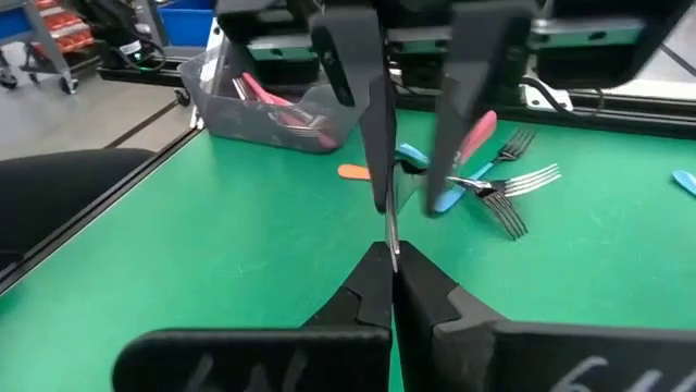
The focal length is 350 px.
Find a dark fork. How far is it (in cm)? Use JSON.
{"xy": [494, 199], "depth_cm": 31.0}
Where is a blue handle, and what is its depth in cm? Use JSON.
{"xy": [680, 179], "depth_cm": 33.7}
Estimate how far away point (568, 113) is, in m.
0.418
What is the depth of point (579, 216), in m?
0.310
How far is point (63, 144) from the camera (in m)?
1.736
